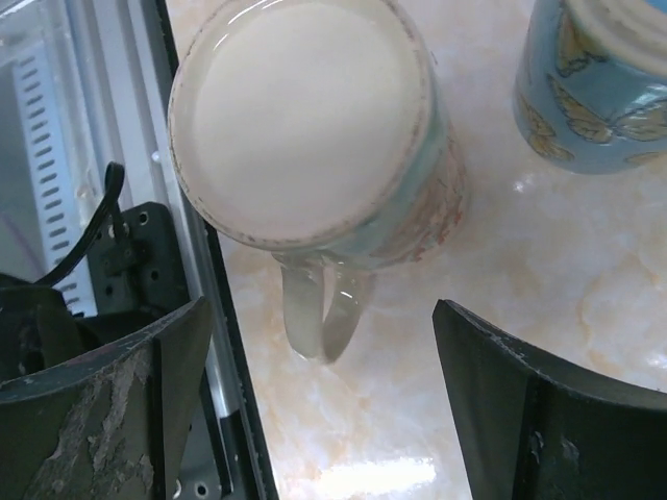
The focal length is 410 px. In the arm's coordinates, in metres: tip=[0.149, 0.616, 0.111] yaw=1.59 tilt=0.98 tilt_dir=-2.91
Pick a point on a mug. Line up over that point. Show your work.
Mug: pixel (318, 155)
Where the gripper would land: (372, 299)
Error right in the picture ≈ 0.014 m (measured parallel to the ground, though from here the point appears left of the landing spot)
Error up in the picture ≈ 0.041 m
Picture right, in the arm's axes = (cos(yaw), sin(yaw)) = (cos(1.59), sin(1.59)) = (-0.019, 1.000)
Picture up, in the arm's axes = (-sin(yaw), cos(yaw)) = (-1.000, -0.019)
Move = error right * picture right + error up * picture up = 0.014 * (-0.019, 1.000) + 0.041 * (-1.000, -0.019) = (-0.041, 0.013) m
Target = tip + move = (0.149, 0.616) + (-0.041, 0.013) = (0.108, 0.629) m
Distance to move = sqrt((-0.041)^2 + 0.013^2) = 0.043 m
Lined up before the move (within 0.02 m)? 0.043 >= 0.02, so no
